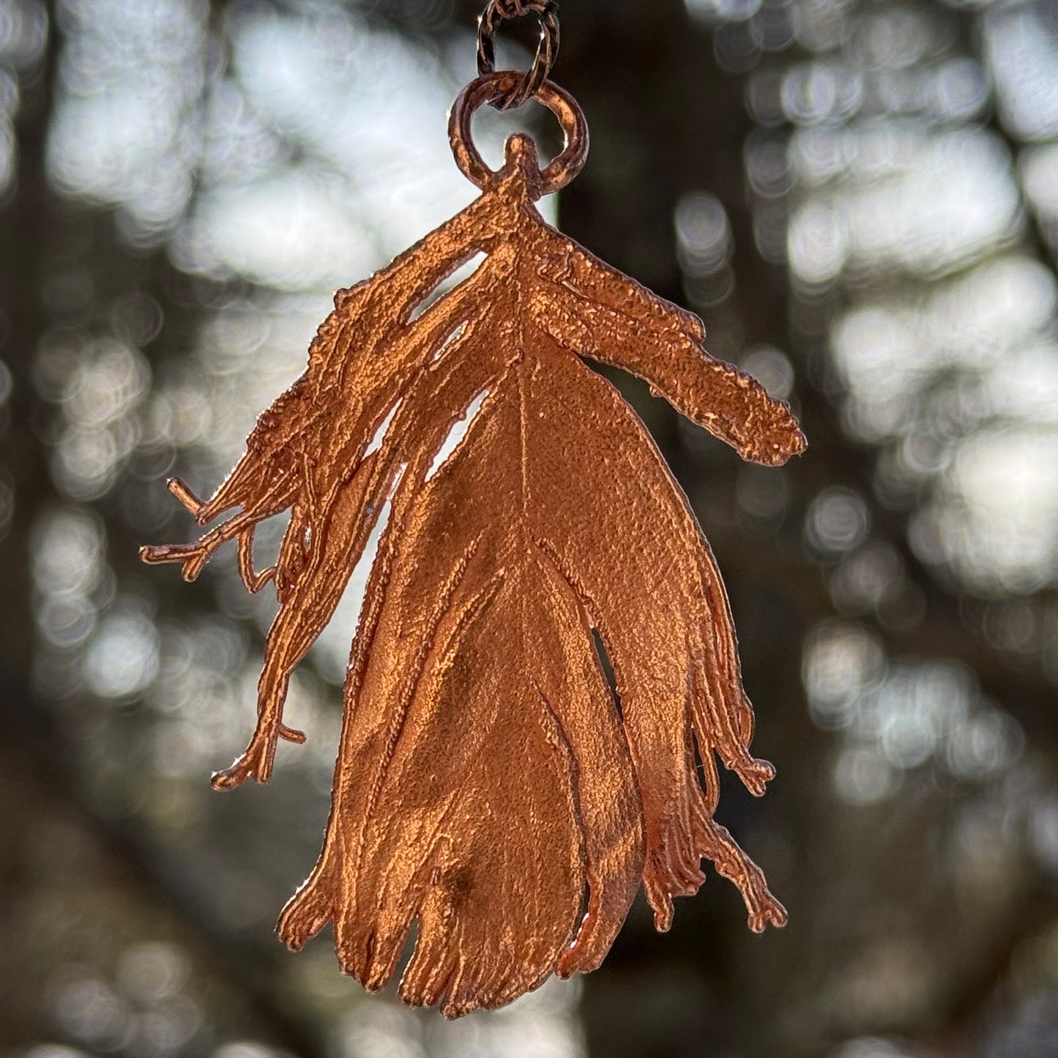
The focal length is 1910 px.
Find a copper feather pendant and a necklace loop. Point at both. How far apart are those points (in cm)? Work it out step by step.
Copper feather pendant: at (504, 601), depth ~ 10.3 cm
Necklace loop: at (542, 97), depth ~ 10.8 cm
Difference in the image plane ~ 2.8 cm
Depth difference = 10.8 - 10.3 = 0.5 cm
Distance = sqrt(difference in the image plane**2 + depth difference**2) = sqrt(2.8**2 + 0.5**2) = 2.8 cm
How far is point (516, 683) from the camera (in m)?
0.10
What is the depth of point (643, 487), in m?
0.10
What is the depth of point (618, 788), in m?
0.10
